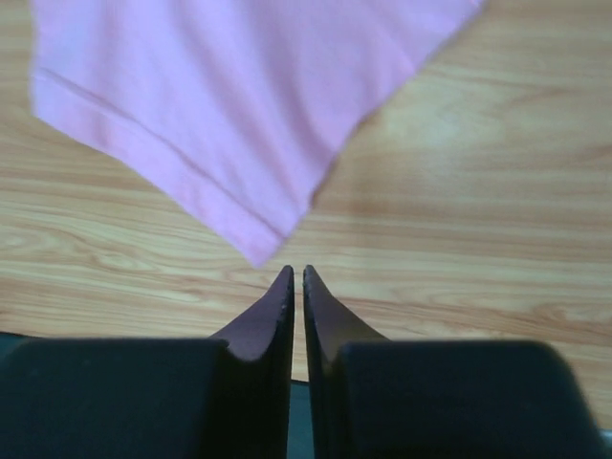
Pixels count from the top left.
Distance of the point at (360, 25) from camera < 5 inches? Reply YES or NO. NO.
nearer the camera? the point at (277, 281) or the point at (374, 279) The point at (277, 281).
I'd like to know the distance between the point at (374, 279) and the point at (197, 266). ~4.3 inches.
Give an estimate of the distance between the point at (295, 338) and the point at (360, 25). ~7.0 inches.
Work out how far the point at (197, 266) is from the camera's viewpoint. ~9.1 inches.
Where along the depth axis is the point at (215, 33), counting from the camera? ~7.0 inches.
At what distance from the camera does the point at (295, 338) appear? ~9.3 inches.
